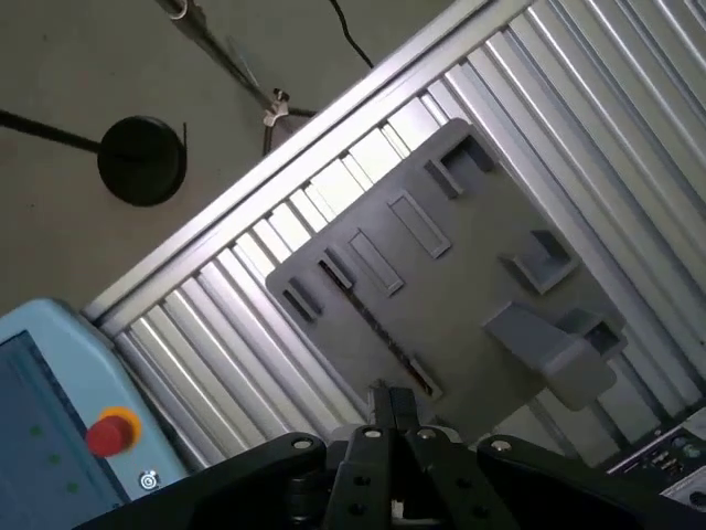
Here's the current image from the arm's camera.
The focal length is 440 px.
viewer distance to the point at column 683, row 398: 355 millimeters
estimated 3D distance, the bare floor at column 67, row 56 to the point at column 331, row 67: 715 millimeters
farther object (the point at column 425, row 258 | the point at column 99, row 45): The point at column 99, row 45
the bare floor at column 67, row 56 depth from viewpoint: 1158 millimeters
further back: the point at column 534, row 125 or the point at column 94, row 166: The point at column 94, row 166
the point at column 57, row 272 distance to camera: 1217 millimeters
depth to the point at column 331, row 67: 1113 millimeters
